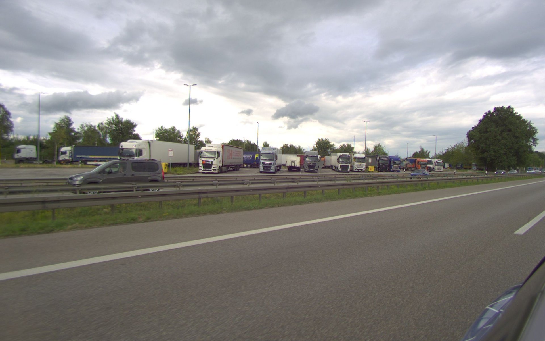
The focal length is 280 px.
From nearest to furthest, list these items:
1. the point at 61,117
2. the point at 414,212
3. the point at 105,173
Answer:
the point at 414,212 < the point at 105,173 < the point at 61,117

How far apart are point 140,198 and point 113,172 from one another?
23.0 feet

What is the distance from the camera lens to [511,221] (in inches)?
310

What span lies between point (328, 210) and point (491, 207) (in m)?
6.52

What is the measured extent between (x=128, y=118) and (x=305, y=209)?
2985 inches

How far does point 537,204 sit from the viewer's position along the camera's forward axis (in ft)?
37.9

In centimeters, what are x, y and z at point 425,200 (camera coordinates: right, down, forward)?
(716, 145, 1292)

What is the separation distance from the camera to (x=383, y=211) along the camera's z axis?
9.60m

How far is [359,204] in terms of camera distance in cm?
1119

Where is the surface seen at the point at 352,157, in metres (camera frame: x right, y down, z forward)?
(19.10, -2.06, 64.02)

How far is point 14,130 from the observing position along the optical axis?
139 ft

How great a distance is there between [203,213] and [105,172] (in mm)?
7616

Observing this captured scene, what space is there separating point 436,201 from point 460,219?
14.6ft

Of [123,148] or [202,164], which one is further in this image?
[202,164]

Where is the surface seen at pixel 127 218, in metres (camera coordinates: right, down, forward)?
(-3.79, 1.33, 7.55)

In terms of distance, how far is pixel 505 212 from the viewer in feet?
31.1

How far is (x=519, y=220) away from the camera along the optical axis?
8158mm

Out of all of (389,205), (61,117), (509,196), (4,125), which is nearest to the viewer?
(389,205)

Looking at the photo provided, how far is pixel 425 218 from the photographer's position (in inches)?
321

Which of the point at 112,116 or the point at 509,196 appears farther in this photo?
the point at 112,116

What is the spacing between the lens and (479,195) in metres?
15.5

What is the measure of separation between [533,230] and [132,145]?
1328 inches
